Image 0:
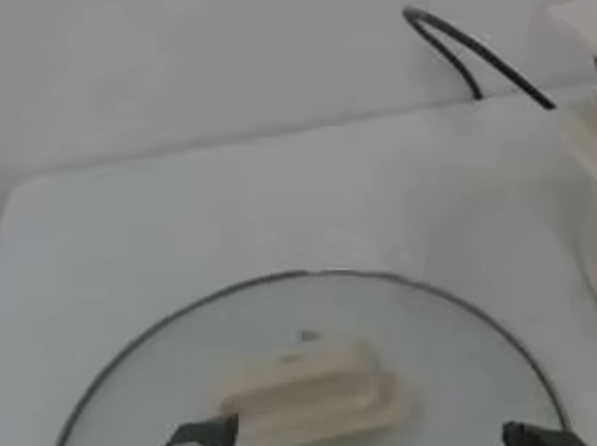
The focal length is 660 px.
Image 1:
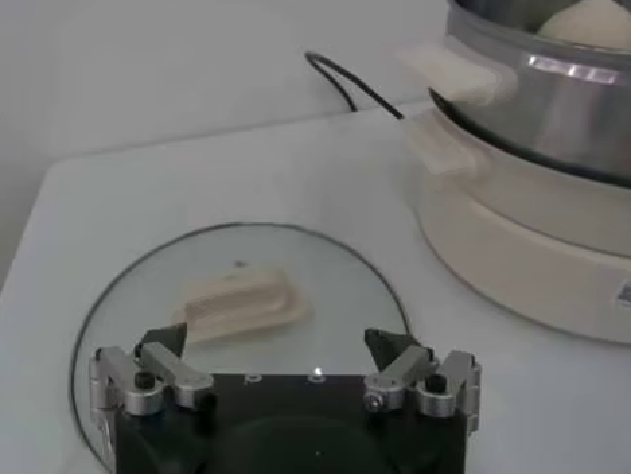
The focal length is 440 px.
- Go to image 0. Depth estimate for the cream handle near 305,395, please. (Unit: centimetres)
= 32
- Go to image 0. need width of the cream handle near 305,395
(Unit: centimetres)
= 5
